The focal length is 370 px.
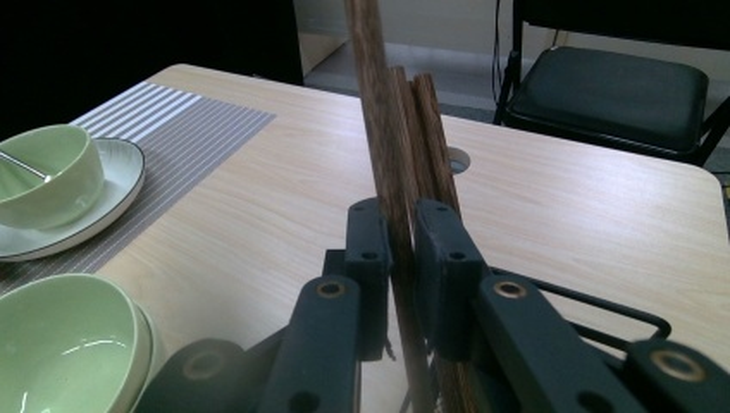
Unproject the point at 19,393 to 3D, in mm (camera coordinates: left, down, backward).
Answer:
(221, 120, -240)

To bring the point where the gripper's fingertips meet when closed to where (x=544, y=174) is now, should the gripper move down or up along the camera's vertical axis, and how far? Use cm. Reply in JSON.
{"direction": "up", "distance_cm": 4.1}

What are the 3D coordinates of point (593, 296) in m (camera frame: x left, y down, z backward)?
(-0.176, 0.069, -0.284)

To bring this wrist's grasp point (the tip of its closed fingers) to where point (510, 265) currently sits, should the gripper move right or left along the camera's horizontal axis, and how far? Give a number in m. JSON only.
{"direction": "right", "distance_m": 0.114}

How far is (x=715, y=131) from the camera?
73.3 cm

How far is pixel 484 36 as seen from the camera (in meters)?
1.403

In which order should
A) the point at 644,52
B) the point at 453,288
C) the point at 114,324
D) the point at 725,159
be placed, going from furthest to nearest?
the point at 725,159, the point at 644,52, the point at 114,324, the point at 453,288

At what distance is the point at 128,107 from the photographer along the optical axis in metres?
0.576

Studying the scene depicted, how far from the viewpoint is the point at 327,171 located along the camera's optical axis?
42.1cm

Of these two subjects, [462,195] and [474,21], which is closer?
[462,195]

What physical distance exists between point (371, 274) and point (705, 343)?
0.993 feet

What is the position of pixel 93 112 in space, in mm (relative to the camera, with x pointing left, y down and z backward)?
(420, -146, -578)

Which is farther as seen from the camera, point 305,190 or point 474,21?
point 474,21

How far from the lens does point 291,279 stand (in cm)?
32.4

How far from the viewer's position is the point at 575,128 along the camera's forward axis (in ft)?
2.697

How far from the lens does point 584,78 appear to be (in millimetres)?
920

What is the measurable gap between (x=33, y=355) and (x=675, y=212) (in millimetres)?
516

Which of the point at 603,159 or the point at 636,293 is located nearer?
the point at 636,293

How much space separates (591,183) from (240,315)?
351 millimetres

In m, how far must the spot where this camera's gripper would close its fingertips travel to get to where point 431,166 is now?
0.038

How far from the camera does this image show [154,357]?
220mm

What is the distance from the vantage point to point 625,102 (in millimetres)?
833

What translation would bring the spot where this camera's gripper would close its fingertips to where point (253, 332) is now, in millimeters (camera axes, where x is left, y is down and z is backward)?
(95, 91, -180)

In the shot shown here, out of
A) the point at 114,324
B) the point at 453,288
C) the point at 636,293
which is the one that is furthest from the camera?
the point at 636,293

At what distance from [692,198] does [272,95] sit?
51.3cm

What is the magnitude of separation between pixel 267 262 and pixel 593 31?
0.750m

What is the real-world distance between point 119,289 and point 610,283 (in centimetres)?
34.9
